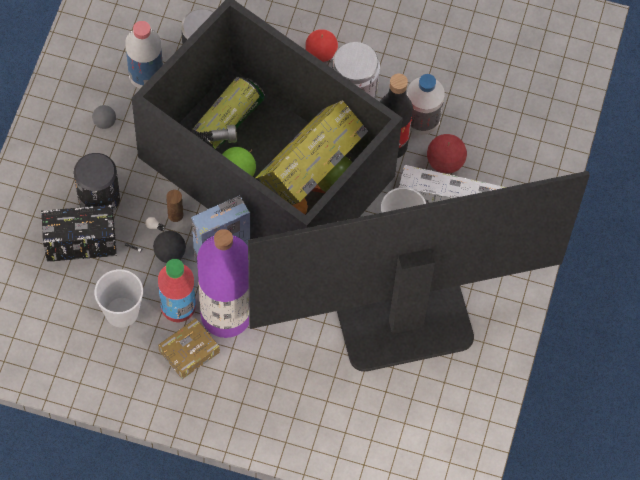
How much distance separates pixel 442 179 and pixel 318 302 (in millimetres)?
382

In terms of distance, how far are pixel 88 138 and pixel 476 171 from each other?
2.291ft

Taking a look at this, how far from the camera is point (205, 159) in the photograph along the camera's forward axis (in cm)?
356.8

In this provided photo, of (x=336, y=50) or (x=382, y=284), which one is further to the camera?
(x=336, y=50)

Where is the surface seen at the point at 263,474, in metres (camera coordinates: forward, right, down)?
(3.536, -0.094, 0.392)

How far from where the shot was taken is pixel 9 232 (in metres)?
3.711

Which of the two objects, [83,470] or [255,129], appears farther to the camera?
[83,470]

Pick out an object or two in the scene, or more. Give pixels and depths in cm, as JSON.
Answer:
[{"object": "bottle", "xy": [426, 104], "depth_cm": 372.5}, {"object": "ball", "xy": [169, 246], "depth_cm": 364.8}]

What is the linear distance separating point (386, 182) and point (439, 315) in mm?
267

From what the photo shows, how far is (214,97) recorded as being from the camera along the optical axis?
3.833 metres

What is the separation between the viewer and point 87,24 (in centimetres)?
389.5

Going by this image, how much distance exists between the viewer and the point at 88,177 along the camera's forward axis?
363.8 cm

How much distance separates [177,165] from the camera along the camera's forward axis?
3678 mm

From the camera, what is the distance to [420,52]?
3888mm

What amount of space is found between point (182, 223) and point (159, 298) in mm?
149

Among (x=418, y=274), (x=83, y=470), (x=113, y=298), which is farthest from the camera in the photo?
(x=83, y=470)

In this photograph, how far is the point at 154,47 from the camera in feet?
12.256

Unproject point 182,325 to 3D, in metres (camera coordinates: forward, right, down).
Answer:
(3.645, -0.237, 0.147)
